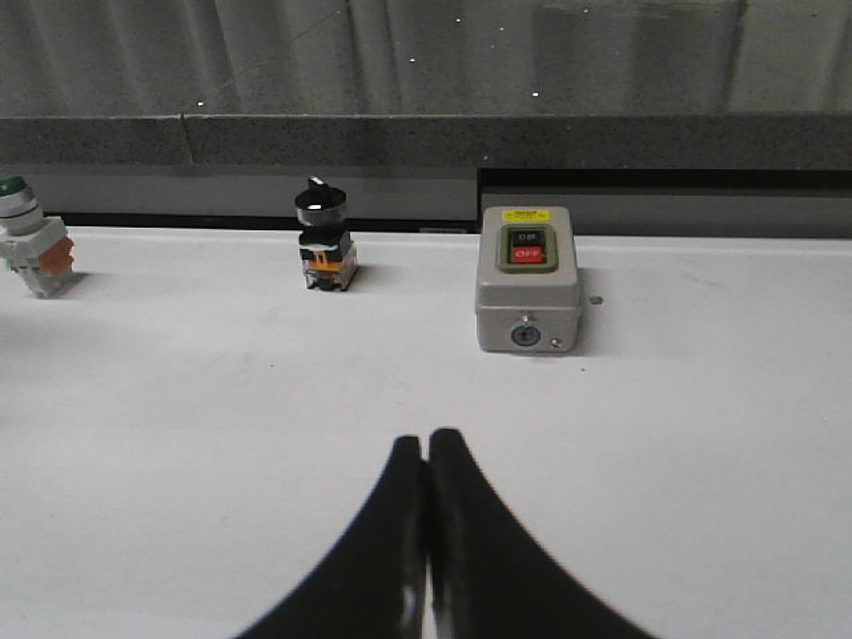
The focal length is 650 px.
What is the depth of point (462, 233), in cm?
52.4
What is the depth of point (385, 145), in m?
0.48
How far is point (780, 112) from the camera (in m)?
0.43
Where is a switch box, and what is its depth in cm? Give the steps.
Position in the image: (527, 280)
Endpoints: (477, 279), (578, 279)
Size in pixels = 578 - 477 = 101 px
Actual size ≈ 5.5 cm
Depth = focal length × actual size / size in pixels = 650 × 5.5 / 101 = 35.4 cm
